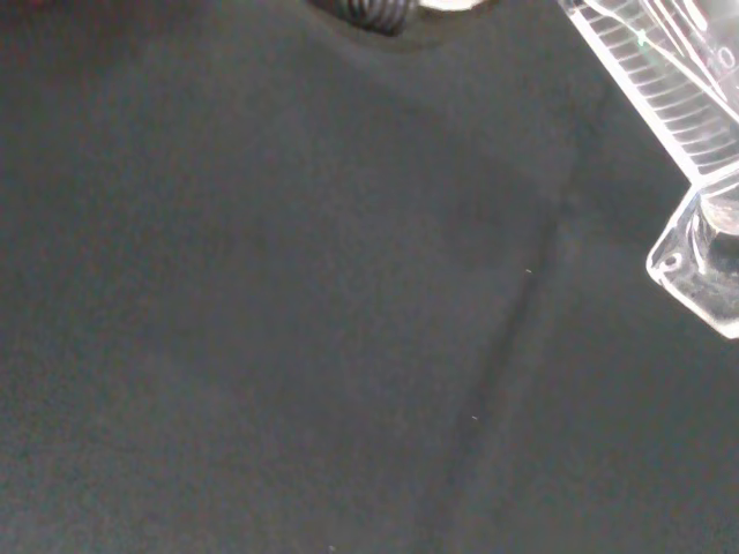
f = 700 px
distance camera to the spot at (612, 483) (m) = 0.291
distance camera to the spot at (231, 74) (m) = 0.244
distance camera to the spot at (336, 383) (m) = 0.248
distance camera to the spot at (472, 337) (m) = 0.272
